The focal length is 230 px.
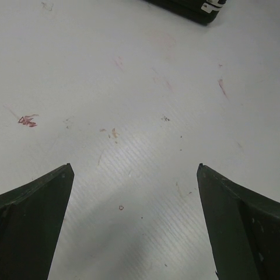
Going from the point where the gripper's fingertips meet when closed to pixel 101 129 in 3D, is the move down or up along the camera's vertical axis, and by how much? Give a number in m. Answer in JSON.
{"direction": "up", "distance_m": 0.031}

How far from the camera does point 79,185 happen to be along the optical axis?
0.202 m

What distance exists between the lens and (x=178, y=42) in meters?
0.304

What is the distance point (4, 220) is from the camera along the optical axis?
0.079 meters

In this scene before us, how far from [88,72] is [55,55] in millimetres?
39

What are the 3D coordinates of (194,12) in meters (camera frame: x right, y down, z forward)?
(0.076, -0.176, 0.315)

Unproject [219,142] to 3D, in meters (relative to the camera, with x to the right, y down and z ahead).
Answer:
(0.091, 0.003, 0.258)

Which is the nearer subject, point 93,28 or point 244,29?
point 93,28

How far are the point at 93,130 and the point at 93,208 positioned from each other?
0.243 feet

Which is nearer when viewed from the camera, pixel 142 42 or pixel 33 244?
pixel 33 244

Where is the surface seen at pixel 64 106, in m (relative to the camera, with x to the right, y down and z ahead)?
(-0.074, -0.033, 0.228)

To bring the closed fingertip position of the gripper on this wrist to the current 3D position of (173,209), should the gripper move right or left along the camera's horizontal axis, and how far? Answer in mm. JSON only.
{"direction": "right", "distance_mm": 35}

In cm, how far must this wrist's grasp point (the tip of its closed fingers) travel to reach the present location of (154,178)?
7.7

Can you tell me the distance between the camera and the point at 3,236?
0.078 metres

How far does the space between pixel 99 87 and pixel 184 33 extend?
0.152m

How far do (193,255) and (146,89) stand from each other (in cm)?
17.7

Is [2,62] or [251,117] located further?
[251,117]

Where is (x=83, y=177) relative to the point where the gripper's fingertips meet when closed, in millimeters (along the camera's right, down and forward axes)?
(-47, 13, 57)

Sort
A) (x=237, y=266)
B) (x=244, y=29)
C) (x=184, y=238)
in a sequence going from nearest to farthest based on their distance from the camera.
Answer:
1. (x=237, y=266)
2. (x=184, y=238)
3. (x=244, y=29)

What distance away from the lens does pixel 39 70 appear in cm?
23.7

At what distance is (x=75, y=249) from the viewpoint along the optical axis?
0.182 m

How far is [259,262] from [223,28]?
0.351 metres

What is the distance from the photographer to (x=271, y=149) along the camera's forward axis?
0.897 ft

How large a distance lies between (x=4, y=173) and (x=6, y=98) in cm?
7.3

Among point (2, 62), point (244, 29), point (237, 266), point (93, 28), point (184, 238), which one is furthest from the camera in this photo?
point (244, 29)

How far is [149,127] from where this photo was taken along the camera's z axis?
0.243 m

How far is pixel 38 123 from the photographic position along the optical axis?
0.215 m
